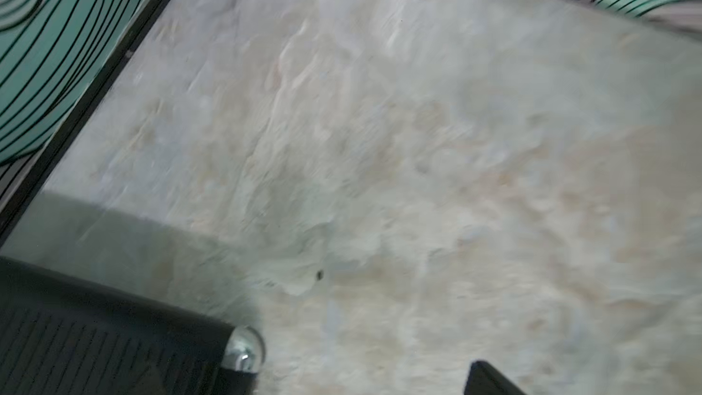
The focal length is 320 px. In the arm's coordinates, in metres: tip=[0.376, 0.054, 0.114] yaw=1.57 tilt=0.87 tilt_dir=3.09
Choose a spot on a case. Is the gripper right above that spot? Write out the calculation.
Case: at (10, 368)
Going straight down, the gripper lands at: (303, 350)
Gap right in the picture ≈ -0.124 m
Gap up in the picture ≈ -0.003 m
Picture right, in the arm's axes = (cos(yaw), sin(yaw)) = (cos(1.57), sin(1.57)) = (0.001, 1.000)
Picture up, in the arm's axes = (-sin(yaw), cos(yaw)) = (-1.000, 0.001)
Move = gap right × picture right + gap up × picture up = -0.124 × (0.001, 1.000) + (-0.003) × (-1.000, 0.001) = (0.003, -0.124) m
Goal = tip + move = (0.376, 0.054) + (0.003, -0.124) = (0.379, -0.070) m
Distance to move = √(0.003² + (-0.124)²) = 0.124 m
Lined up (within 0.02 m)? 0.124 ≥ 0.02, so no
